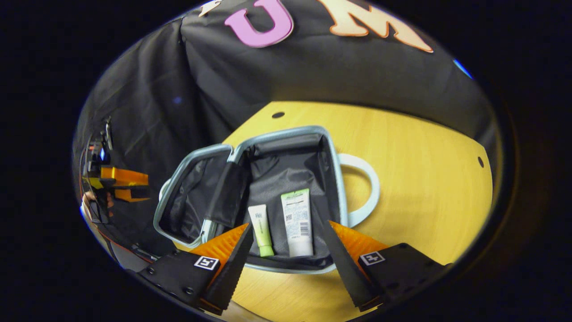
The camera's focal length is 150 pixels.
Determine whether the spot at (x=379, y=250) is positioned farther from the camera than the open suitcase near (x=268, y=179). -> No.
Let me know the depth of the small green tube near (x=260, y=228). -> 9.4in.
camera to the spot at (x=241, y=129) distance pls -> 22.6in.
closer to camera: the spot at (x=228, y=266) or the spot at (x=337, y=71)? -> The spot at (x=228, y=266).
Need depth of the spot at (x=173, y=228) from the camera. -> 9.8in.
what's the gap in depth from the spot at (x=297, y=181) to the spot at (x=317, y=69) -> 2.9in.
